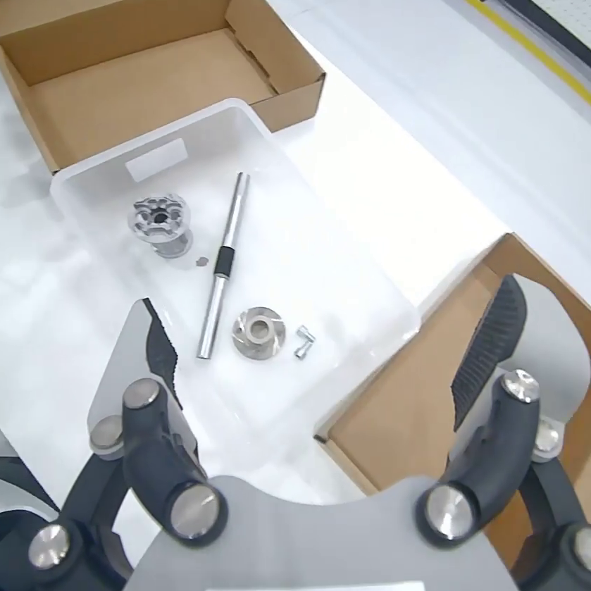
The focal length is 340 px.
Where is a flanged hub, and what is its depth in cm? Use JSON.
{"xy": [257, 332], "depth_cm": 34.9}
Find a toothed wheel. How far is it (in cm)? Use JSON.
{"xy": [158, 220], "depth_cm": 33.1}
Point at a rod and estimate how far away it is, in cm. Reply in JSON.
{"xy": [222, 267], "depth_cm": 35.3}
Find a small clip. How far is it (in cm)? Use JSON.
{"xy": [301, 353], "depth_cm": 35.4}
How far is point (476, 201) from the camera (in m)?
0.468
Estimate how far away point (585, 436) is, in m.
0.339
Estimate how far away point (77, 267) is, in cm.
34.0
